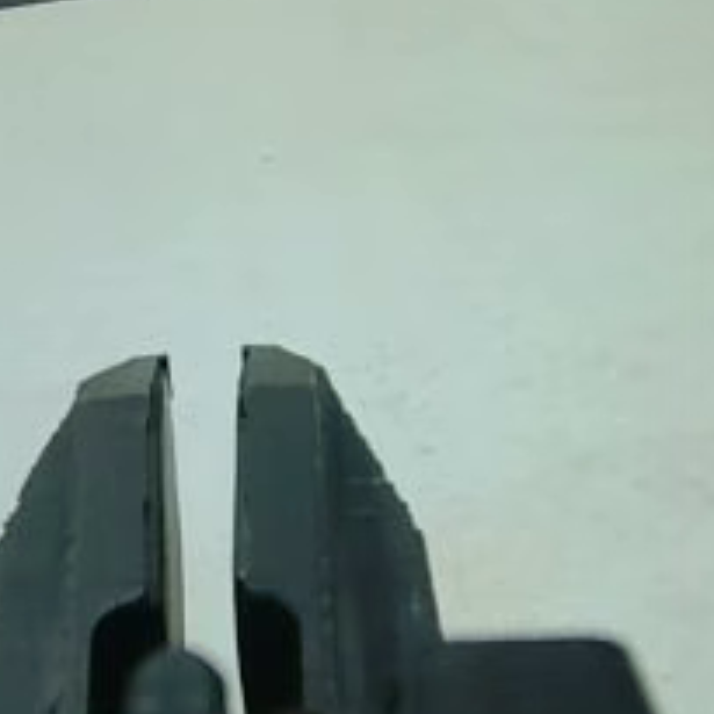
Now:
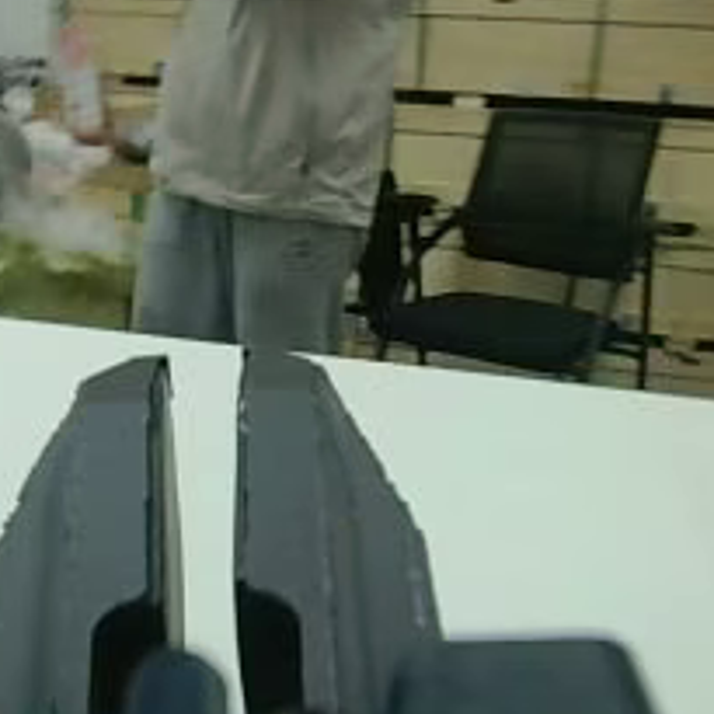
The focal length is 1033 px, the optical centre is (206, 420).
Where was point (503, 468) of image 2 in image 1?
[166, 32]
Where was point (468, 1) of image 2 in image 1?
out of view
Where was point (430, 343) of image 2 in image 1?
hidden
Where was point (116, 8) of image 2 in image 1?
out of view
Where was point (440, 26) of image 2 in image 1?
out of view
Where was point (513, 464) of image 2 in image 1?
[177, 28]
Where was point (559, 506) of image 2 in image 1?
[214, 42]
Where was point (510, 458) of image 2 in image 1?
[175, 25]
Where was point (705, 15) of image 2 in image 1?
out of view
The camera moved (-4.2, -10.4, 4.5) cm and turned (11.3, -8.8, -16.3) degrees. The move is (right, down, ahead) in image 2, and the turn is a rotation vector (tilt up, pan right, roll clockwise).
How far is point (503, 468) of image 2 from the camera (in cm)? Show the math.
Match in image 1: (166, 32)
Lens distortion: small
Corrected for the turn = (166, 32) rotated by (-11.3, 8.8, 16.3) degrees = (400, 272)
Shift in y = 272 - 468 = -196 px
Pixels from centre = 272 - 420 = -148 px
Depth = (focal length * move down - pixels from centre * move ahead) / shift = (1033 * (-10.4) - (-148) * 4.5) / (-196) = (-10743.2 - (-666)) / (-196) = -10077.2 / (-196) = 51.4 cm
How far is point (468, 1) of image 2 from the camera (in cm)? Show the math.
Match in image 1: out of view, so can't triangulate
Estimated depth ~ 270.6 cm
